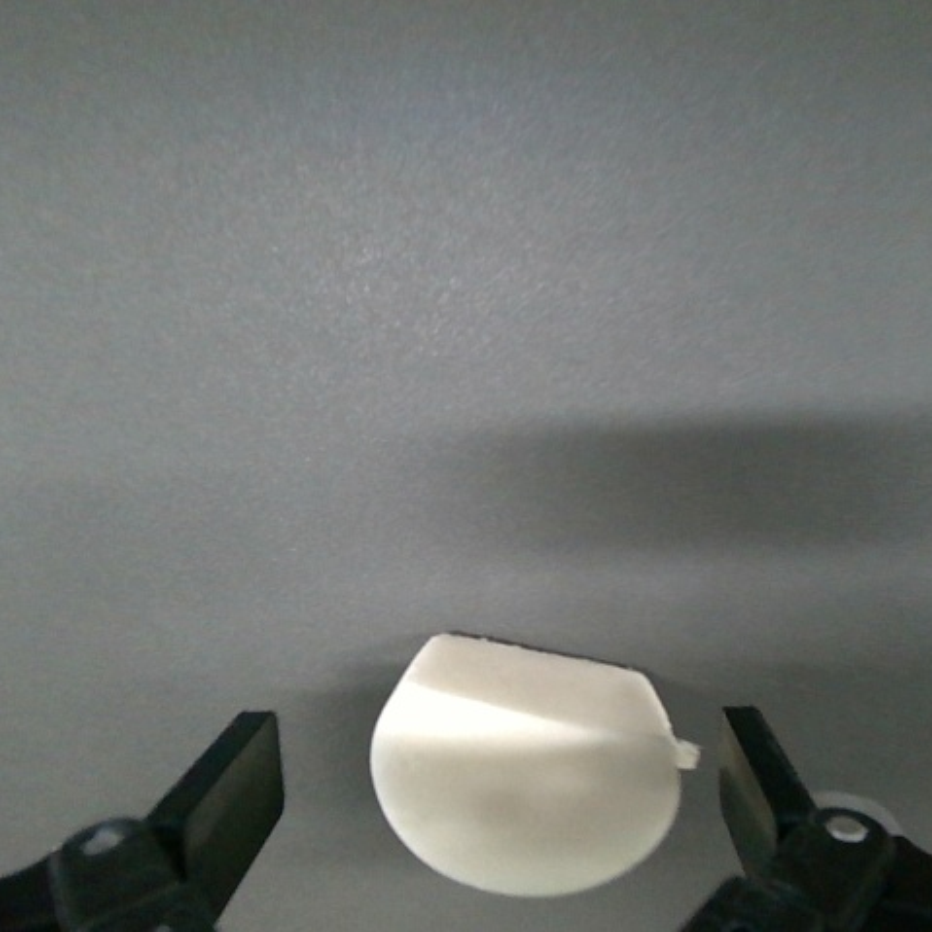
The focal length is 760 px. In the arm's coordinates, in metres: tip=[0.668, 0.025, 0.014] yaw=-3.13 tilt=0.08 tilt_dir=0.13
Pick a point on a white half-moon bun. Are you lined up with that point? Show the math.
White half-moon bun: pixel (524, 767)
Where the gripper would land: (503, 758)
Offset right in the image ~ 0.006 m
Offset up in the image ~ 0.002 m
Image right, in the arm's axes = (cos(yaw), sin(yaw)) = (cos(-3.13), sin(-3.13)) = (-1.000, -0.012)
Image up, in the arm's axes = (-sin(yaw), cos(yaw)) = (0.012, -1.000)
Move = offset right * image right + offset up * image up = 0.006 * (-1.000, -0.012) + 0.002 * (0.012, -1.000) = (-0.006, -0.002) m
New position = tip + move = (0.668, 0.025) + (-0.006, -0.002) = (0.662, 0.023) m
Length of the move = sqrt((-0.006)**2 + (-0.002)**2) = 0.006 m
Lined up (within 0.02 m)? 0.006 < 0.02, so yes
